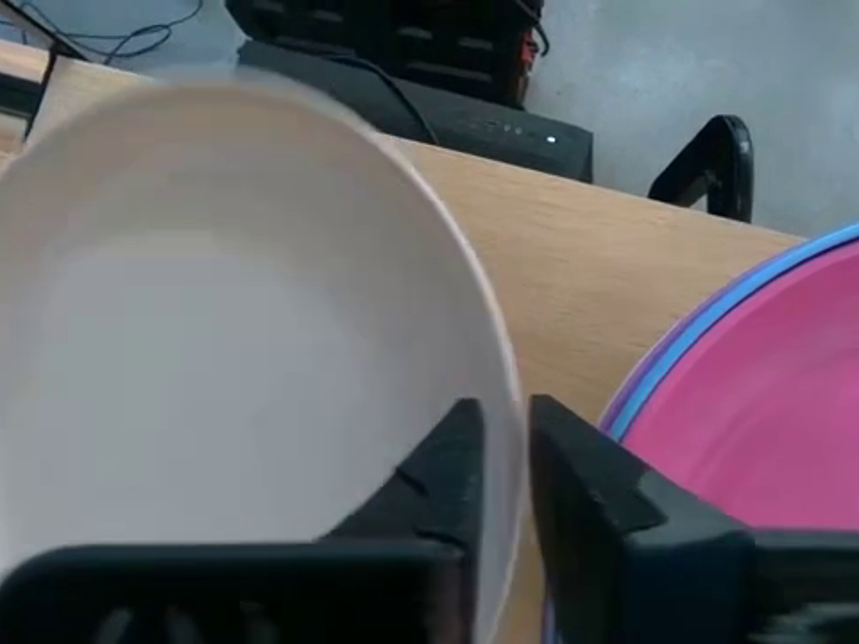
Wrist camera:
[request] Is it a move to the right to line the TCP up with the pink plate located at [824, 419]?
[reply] yes
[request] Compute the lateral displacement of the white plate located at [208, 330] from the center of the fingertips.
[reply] Taken left-right from the claw, the white plate located at [208, 330] is located 6.9 cm left.
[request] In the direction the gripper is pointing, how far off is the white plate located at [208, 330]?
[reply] The along-axis distance from the fingertips to the white plate located at [208, 330] works out to 3.3 cm.
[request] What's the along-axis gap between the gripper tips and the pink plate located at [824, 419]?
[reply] The approach depth from the fingertips to the pink plate located at [824, 419] is about 2.6 cm.
